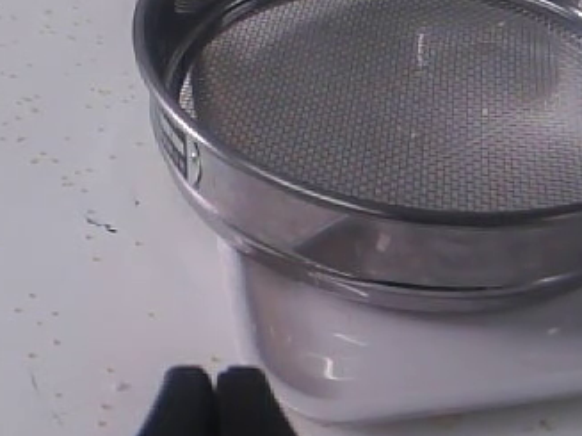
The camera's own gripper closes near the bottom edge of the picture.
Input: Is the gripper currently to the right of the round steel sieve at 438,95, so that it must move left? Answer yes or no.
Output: no
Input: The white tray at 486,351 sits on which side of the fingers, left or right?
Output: For the white tray at 486,351, it's right.
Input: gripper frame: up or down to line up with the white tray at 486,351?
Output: It's down in the gripper's frame.
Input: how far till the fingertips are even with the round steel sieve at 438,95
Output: 24.2 centimetres more.
